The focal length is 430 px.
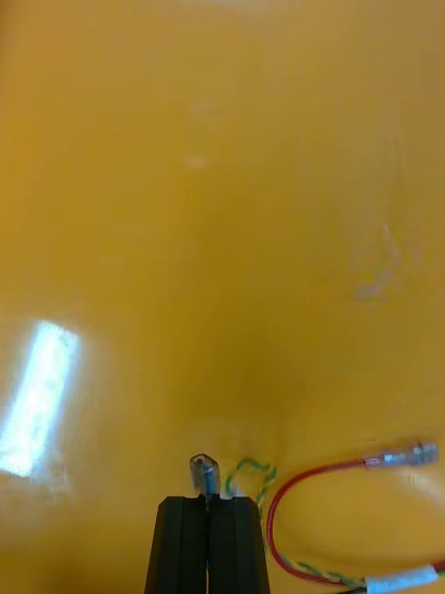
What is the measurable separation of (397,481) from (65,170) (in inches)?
5.40

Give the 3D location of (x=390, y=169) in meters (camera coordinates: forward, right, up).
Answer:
(0.114, 0.044, 0.033)

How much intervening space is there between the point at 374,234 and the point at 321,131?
1.22 inches

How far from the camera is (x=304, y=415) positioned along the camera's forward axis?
0.131 metres

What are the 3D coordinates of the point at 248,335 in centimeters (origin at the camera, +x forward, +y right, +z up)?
(12.4, 0.7, -1.1)

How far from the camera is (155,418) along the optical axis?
0.428 ft

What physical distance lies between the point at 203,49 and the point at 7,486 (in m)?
0.142

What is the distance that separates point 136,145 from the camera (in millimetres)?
111

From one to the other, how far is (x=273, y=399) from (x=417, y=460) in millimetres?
51

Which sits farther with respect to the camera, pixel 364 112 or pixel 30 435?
pixel 30 435

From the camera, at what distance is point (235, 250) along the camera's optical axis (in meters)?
0.118

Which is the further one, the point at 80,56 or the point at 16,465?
the point at 16,465

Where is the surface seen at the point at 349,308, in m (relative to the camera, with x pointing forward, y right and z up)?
(0.123, 0.036, -0.003)

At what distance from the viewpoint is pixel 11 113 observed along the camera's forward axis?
109 mm

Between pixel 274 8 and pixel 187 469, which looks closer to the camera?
pixel 274 8

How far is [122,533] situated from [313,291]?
102 millimetres

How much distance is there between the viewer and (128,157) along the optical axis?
0.367 feet

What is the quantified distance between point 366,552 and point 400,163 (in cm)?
12.5

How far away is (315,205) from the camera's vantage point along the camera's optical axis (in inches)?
4.55

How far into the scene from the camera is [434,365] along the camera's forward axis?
0.127m

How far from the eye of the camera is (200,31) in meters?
0.105
